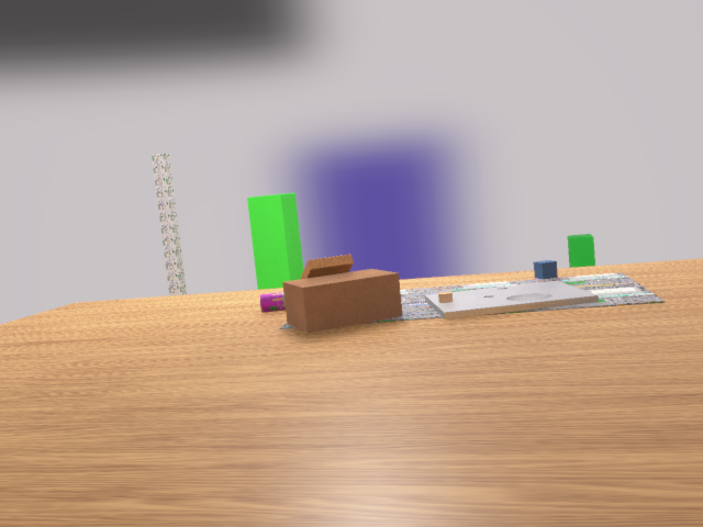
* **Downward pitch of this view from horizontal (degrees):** 6
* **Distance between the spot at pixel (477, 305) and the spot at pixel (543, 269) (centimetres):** 25.0
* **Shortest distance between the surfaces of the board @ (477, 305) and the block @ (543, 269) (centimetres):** 7.7
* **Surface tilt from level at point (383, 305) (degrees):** 90
